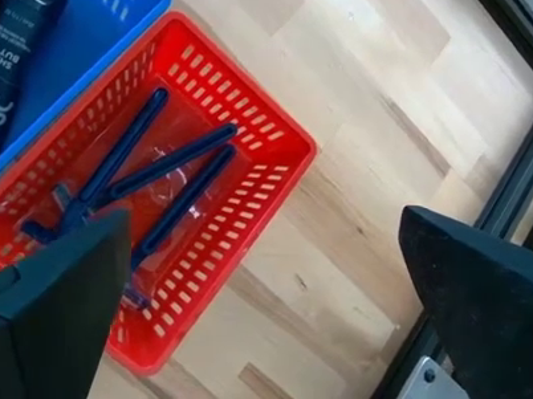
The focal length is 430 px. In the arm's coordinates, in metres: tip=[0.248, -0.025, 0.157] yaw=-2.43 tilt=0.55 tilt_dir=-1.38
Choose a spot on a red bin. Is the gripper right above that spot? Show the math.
Red bin: pixel (210, 240)
Going straight down, the gripper lands at: (175, 219)
Error right in the picture ~ 0.019 m
Error up in the picture ~ -0.013 m
Picture right, in the arm's axes = (cos(yaw), sin(yaw)) = (cos(-2.43), sin(-2.43)) = (-0.757, -0.653)
Picture up, in the arm's axes = (-sin(yaw), cos(yaw)) = (0.653, -0.757)
Move = error right * picture right + error up * picture up = 0.019 * (-0.757, -0.653) + (-0.013) * (0.653, -0.757) = (-0.023, -0.003) m
Goal = tip + move = (0.248, -0.025) + (-0.023, -0.003) = (0.225, -0.028) m
Length of the move = sqrt((-0.023)**2 + (-0.003)**2) = 0.023 m
Lined up (within 0.02 m)? 0.023 >= 0.02, so no
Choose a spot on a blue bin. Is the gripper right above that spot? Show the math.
Blue bin: pixel (85, 44)
Going straight down, the gripper lands at: (175, 219)
Error right in the picture ~ -0.056 m
Error up in the picture ~ 0.105 m
Picture right, in the arm's axes = (cos(yaw), sin(yaw)) = (cos(-2.43), sin(-2.43)) = (-0.757, -0.653)
Picture up, in the arm's axes = (-sin(yaw), cos(yaw)) = (0.653, -0.757)
Move = error right * picture right + error up * picture up = -0.056 * (-0.757, -0.653) + 0.105 * (0.653, -0.757) = (0.111, -0.043) m
Goal = tip + move = (0.248, -0.025) + (0.111, -0.043) = (0.359, -0.068) m
Length of the move = sqrt(0.111**2 + (-0.043)**2) = 0.119 m
Lined up (within 0.02 m)? 0.119 >= 0.02, so no
